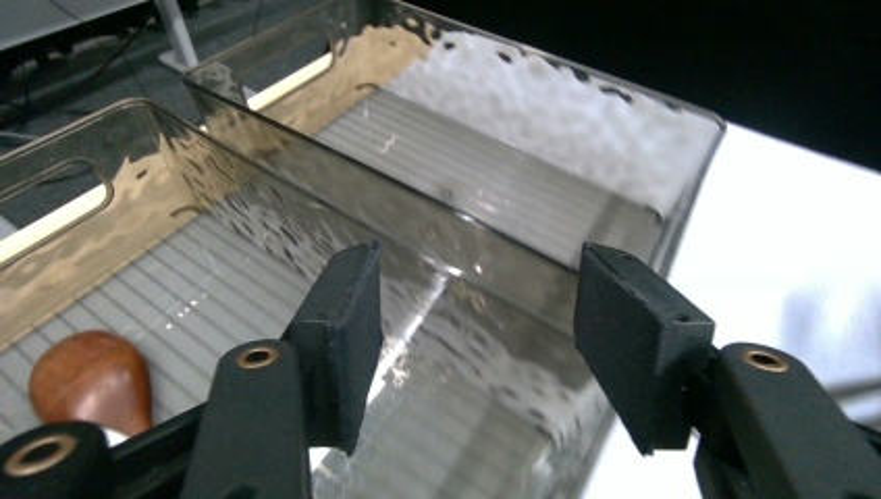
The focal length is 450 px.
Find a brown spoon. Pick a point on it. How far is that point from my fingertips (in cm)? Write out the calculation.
Where the fingertips would meet: at (479, 279), depth ≈ 11.4 cm
Brown spoon: at (90, 375), depth ≈ 19.3 cm
Ahead = object depth - fingertip depth = 19.3 - 11.4 = 7.9 cm
Right of the fingertips ≈ -16.1 cm
Down from the fingertips ≈ 4.7 cm
Total distance = sqrt(ahead^2 + right^2 + down^2) = sqrt(7.9^2 + (-16.1)^2 + 4.7^2) = 18.5 cm
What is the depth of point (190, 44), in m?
1.502
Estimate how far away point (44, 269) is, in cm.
22.2
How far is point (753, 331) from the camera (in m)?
0.249
